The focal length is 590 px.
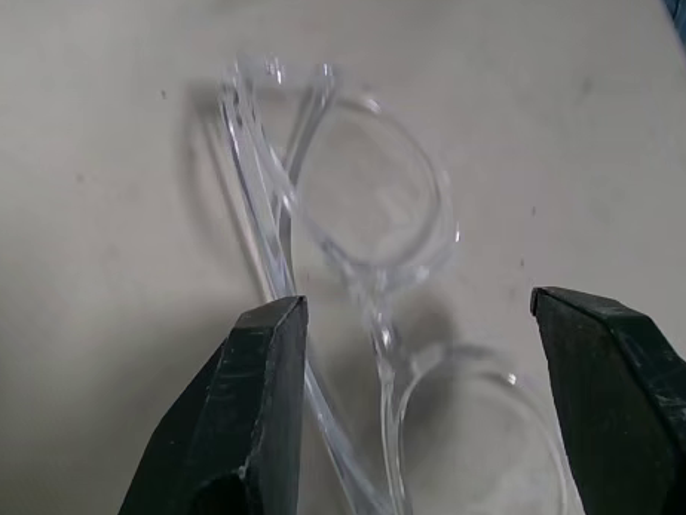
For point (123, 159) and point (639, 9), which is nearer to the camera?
point (123, 159)

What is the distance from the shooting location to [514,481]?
4.57 inches

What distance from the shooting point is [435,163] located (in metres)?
0.14

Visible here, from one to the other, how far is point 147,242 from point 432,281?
0.06m

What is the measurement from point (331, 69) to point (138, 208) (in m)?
0.06

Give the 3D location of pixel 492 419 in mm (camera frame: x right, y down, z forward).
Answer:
(30, 33, 119)

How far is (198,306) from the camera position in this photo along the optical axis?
11.8cm

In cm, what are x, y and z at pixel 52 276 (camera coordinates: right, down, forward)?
(-5.6, 0.4, 11.4)

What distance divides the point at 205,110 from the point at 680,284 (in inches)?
4.63

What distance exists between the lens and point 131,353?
112 millimetres

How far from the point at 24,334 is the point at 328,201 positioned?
6.5 cm

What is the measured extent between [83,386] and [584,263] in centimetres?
10.9

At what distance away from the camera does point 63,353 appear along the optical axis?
4.31 inches

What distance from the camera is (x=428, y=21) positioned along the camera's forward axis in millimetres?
148

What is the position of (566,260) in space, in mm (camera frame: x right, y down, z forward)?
(52, 1, 134)

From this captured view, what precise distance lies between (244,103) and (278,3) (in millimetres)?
31

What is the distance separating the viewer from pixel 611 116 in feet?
0.48

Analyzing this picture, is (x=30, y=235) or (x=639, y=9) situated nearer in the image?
(x=30, y=235)

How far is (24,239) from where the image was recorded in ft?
0.38

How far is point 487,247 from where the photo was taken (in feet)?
0.43

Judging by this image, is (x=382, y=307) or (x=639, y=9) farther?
(x=639, y=9)
